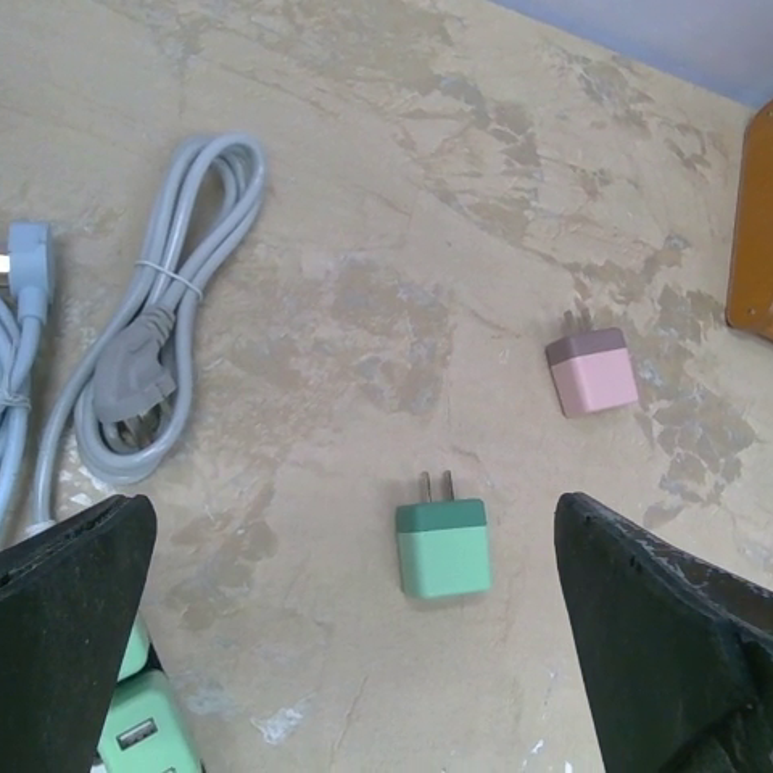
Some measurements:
If this photo were rotated 90 degrees clockwise, would the pink plug at pixel (588, 355) end up above or below the green plug at pixel (440, 527)?
=> Below.
Along the camera's left-right direction, which way would the pink plug at pixel (588, 355) have to move to get closer to the green plug at pixel (440, 527): left or right?
=> Left.
